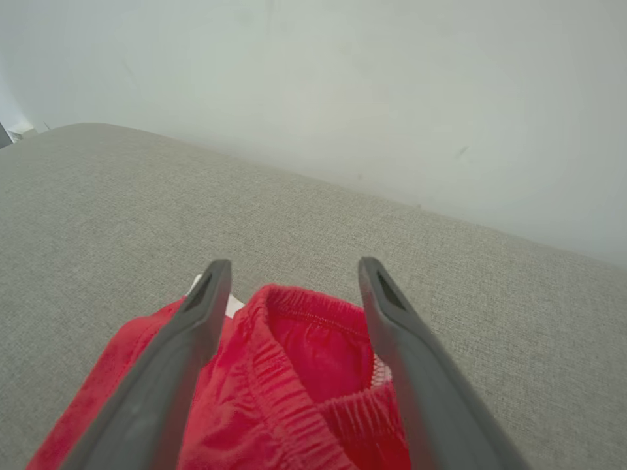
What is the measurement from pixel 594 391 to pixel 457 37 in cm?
33.1

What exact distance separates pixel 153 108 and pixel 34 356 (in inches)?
21.32

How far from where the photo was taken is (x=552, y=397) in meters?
0.144

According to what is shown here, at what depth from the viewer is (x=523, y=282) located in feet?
0.670

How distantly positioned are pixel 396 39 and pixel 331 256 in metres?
0.273

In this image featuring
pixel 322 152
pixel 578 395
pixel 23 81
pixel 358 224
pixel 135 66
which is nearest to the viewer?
pixel 578 395

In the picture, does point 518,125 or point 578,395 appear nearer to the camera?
point 578,395

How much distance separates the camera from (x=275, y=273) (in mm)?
212

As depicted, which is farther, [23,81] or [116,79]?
[23,81]

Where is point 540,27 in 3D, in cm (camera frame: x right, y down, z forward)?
(20.6, -18.9, 29.5)

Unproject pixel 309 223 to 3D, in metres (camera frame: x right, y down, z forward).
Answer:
(-0.003, -0.009, 0.259)

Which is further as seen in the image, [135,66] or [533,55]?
[135,66]

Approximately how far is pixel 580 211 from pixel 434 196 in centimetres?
16.0

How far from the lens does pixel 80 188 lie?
1.073 ft

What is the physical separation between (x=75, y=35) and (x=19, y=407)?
2.299 ft

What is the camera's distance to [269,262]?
22.1cm

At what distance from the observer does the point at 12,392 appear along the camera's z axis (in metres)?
0.156

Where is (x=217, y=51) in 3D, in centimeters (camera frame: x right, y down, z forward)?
(-13.7, -26.3, 46.7)

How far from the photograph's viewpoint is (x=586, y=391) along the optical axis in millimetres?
146

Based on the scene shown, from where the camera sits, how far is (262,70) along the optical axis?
17.74 inches

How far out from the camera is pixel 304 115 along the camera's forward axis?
0.459 m

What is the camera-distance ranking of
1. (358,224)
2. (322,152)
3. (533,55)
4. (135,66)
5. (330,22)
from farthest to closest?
(135,66), (322,152), (330,22), (533,55), (358,224)

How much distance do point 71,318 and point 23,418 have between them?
6.1 cm
